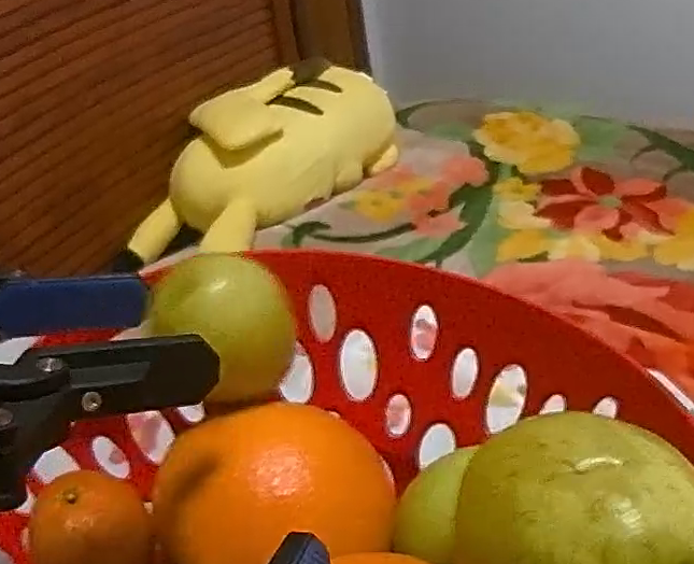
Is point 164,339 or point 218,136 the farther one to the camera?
point 218,136

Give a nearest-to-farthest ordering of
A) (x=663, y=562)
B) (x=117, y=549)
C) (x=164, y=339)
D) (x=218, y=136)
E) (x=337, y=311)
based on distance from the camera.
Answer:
(x=663, y=562) < (x=164, y=339) < (x=117, y=549) < (x=337, y=311) < (x=218, y=136)

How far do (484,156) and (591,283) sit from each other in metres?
0.40

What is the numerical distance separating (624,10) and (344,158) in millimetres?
1167

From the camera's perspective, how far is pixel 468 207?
101.0 centimetres

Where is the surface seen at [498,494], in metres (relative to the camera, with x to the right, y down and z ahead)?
(0.030, 0.043, 0.127)

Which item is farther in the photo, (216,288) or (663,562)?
(216,288)

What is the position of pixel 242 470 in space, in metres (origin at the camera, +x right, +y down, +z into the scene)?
(-0.033, 0.055, 0.192)

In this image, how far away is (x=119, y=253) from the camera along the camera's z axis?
0.97m

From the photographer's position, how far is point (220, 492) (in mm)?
190

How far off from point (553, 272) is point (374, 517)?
27.28 inches

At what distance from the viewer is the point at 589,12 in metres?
1.75

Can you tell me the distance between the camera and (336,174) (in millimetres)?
1028

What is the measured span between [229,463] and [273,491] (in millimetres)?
17

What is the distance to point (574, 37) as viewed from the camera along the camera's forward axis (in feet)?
5.97

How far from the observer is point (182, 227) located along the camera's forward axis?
3.280 ft

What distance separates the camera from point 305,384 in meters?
0.26

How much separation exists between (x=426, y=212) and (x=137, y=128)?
1.531 feet

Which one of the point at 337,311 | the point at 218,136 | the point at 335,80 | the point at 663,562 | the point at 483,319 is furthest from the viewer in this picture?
the point at 335,80

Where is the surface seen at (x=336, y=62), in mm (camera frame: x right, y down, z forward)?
(-62, -717, 2110)

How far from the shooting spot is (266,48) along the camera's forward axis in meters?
1.15

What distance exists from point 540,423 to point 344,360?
13.1 centimetres

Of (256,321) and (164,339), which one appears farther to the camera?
(256,321)
